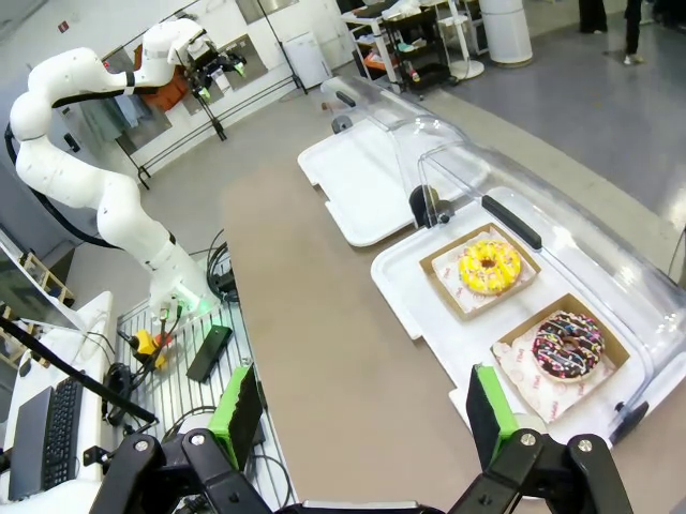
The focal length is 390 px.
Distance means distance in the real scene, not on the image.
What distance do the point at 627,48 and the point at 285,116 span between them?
3407 millimetres

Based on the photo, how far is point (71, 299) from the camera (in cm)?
295.6

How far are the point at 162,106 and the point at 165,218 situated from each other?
1.316 metres

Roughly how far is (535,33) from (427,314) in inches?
165.72

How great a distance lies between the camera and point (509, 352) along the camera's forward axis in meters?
0.460

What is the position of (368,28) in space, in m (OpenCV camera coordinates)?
(0.232, -2.242, 3.203)

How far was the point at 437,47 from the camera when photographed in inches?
115.33

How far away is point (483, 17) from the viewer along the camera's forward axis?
273.4cm

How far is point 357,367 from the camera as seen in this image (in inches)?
21.90

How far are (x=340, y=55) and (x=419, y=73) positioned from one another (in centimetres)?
152.6

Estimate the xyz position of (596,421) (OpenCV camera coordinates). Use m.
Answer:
(0.291, 0.180, 0.354)

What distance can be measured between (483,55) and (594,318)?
3670 mm

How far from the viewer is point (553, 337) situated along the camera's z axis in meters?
0.428

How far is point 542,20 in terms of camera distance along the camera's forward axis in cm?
349.8

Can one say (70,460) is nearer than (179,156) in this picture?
Yes

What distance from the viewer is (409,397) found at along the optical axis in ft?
1.628

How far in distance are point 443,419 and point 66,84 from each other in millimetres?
940

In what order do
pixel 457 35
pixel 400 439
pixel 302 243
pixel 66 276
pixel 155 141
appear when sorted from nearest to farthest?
pixel 400 439
pixel 302 243
pixel 457 35
pixel 66 276
pixel 155 141

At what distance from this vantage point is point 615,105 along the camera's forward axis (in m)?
2.102

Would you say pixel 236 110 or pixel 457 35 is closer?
pixel 457 35

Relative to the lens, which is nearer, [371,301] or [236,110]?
[371,301]

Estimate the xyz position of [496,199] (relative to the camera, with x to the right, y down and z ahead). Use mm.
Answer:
(173, -73, 411)

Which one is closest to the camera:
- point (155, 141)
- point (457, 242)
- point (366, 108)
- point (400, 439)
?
point (400, 439)
